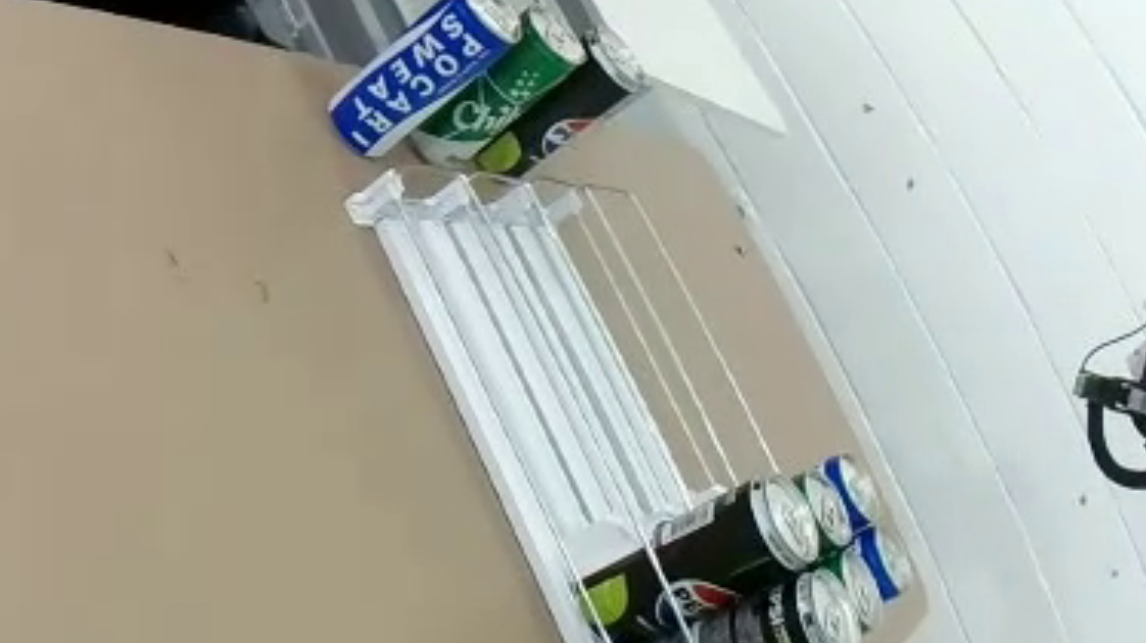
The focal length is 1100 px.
### What's the distance between the rack located at [553, 329] and the can located at [473, 29]? A rough figure will do.
approx. 23 cm

### Any idea how wide the can located at [473, 29] is? A rough figure will do.
approx. 5 cm

### Estimate the physical length of the can located at [473, 29] from the picture. A rough figure will do.
approx. 14 cm

### Which is the more distant of the rack and the can located at [473, 29]?
the rack

